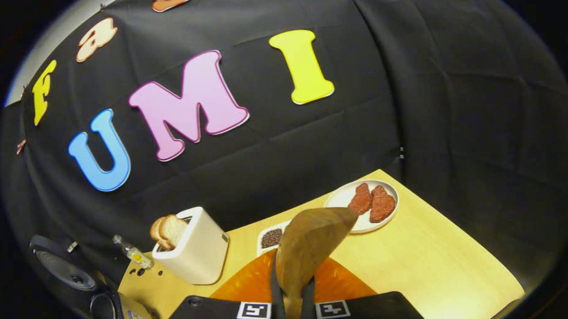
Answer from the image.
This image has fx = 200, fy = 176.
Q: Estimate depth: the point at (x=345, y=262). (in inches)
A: 14.2 inches
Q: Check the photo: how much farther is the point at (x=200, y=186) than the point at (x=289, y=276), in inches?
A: 22.6 inches
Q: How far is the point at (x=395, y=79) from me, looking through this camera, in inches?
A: 26.3 inches
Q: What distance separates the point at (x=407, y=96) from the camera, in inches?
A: 25.9 inches
